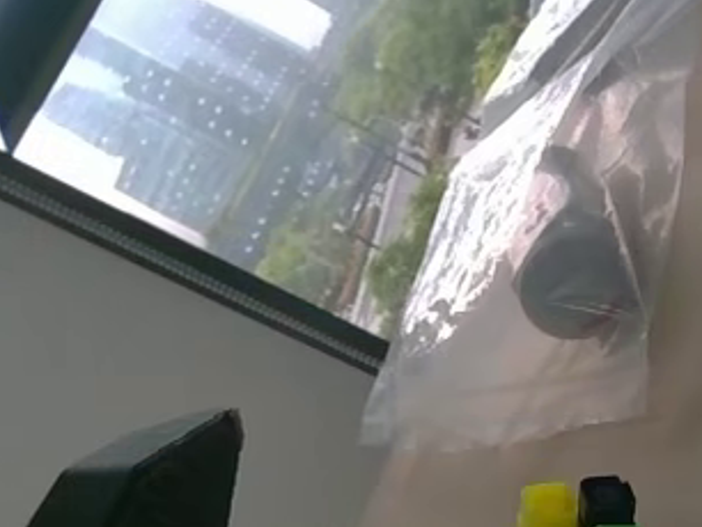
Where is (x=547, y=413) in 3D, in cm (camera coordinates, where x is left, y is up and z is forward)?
(-7.9, -6.1, 35.8)

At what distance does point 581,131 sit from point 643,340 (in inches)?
4.21

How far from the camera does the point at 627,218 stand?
0.340 metres

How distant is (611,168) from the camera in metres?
0.351

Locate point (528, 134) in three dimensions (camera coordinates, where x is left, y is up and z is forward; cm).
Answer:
(-8.6, 6.2, 43.8)

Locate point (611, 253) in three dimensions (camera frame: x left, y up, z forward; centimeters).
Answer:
(-9.6, 0.4, 33.0)

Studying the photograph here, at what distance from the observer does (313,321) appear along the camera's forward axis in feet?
2.320

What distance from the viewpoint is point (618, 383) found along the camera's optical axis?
30.7 cm

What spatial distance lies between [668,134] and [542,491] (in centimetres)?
24.5

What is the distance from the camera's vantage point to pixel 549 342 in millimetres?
322

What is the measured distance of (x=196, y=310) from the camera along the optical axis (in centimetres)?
68.8

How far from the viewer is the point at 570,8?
465mm

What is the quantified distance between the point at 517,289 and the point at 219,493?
0.880ft

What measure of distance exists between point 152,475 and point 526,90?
43.2 centimetres

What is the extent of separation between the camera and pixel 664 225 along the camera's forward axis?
1.124ft

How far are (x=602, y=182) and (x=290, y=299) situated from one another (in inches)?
15.72

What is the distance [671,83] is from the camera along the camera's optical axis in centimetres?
35.8
